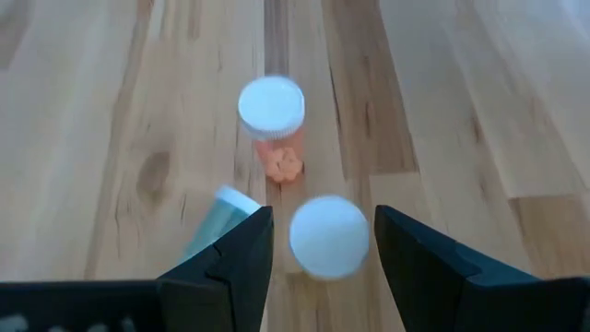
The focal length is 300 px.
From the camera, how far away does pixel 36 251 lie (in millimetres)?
153

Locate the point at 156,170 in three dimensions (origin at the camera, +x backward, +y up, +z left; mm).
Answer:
(-170, -2, 83)

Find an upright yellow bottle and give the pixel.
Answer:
(329, 236)

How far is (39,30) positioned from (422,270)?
0.299 m

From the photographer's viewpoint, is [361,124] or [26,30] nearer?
[361,124]

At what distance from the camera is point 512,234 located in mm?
151

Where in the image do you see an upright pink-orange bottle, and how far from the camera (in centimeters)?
[272,106], 11.3 centimeters

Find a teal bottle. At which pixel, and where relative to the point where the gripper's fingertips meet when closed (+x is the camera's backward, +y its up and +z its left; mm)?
[217, 226], offset (-36, -10, 52)

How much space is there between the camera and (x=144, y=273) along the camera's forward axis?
147mm

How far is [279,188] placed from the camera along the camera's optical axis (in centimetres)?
16.4

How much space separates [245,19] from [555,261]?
9.46 inches

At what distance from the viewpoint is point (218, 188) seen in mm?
165

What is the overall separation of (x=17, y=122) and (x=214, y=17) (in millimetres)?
147

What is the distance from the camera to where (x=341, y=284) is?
14.4 centimetres

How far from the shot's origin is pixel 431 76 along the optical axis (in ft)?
0.635

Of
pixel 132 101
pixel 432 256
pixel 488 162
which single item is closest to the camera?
pixel 432 256

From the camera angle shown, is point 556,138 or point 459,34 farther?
point 459,34

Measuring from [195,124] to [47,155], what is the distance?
0.294 feet

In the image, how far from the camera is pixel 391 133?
6.96 inches

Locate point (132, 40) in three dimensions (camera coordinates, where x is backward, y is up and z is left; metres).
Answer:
(-0.215, 0.092, 0.123)
